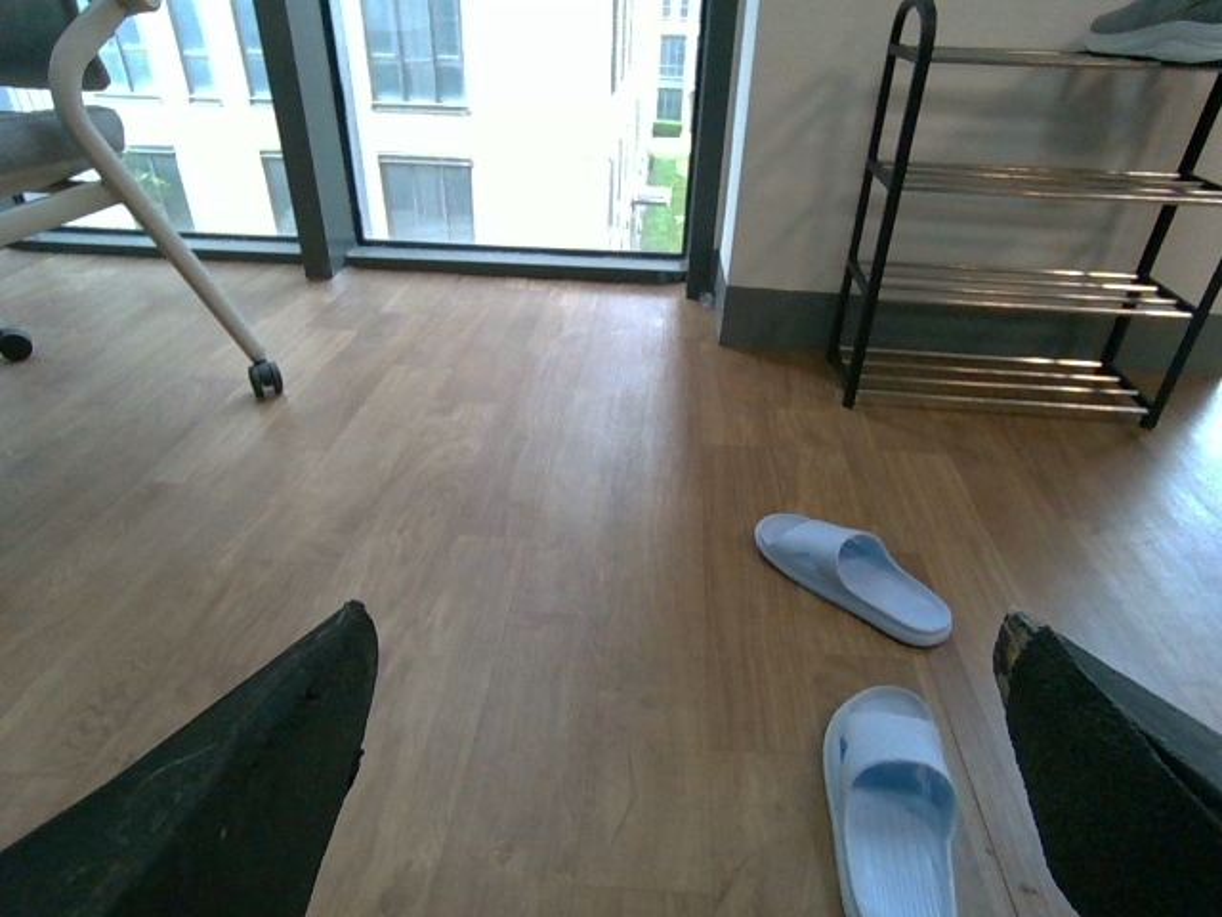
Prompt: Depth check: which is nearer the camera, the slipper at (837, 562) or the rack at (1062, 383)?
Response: the slipper

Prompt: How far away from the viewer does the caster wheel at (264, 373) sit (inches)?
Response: 47.0 in

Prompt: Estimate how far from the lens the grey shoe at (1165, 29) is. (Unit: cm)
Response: 94.2 cm

